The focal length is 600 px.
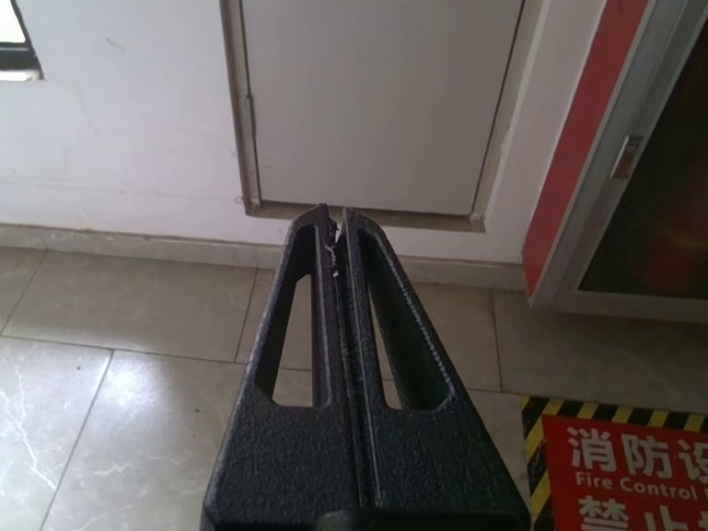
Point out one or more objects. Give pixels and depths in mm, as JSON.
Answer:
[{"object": "red floor sign", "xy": [685, 495], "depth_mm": 1218}]

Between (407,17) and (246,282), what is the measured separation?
2.422 feet

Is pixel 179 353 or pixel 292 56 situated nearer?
pixel 292 56

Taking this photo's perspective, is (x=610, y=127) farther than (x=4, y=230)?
No

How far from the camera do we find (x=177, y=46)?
1089 mm

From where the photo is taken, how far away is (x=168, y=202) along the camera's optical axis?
1.390 m

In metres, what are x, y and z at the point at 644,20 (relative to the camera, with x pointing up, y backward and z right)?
(0.336, -0.869, 0.392)

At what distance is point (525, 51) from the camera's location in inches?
43.92

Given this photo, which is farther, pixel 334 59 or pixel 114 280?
pixel 114 280

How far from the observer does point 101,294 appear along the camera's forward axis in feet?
4.733

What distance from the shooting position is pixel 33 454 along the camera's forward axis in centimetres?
117.9

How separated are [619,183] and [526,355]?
487mm

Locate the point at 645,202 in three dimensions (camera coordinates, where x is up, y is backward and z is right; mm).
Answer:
(110, -1091, 490)

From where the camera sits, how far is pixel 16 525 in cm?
109.2

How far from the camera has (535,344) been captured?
1.424m

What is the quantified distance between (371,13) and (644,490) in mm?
1028

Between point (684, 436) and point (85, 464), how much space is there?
1.212 meters

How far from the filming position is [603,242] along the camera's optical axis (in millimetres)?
1164
